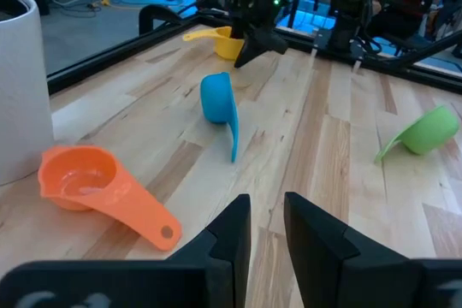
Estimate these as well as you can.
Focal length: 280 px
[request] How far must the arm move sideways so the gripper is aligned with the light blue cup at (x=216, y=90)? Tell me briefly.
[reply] 42 mm to the left, approximately.
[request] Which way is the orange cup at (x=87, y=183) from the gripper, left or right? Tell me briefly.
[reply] Left, judging by the image.
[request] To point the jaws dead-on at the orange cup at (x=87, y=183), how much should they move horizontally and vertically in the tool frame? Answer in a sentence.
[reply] Move the gripper 154 mm to the left and 56 mm down.
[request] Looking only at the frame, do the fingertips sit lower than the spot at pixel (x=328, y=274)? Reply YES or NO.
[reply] NO.
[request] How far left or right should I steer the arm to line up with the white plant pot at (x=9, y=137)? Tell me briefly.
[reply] 208 mm to the left or so.
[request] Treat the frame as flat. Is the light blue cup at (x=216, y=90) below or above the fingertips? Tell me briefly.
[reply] The light blue cup at (x=216, y=90) appears above the fingertips in the frame.
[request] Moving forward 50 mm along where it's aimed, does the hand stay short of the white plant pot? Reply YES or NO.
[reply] YES
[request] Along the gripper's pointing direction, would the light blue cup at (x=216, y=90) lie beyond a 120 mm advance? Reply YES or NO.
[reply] YES
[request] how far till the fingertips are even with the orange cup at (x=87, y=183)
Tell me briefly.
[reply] 136 mm along the approach axis.
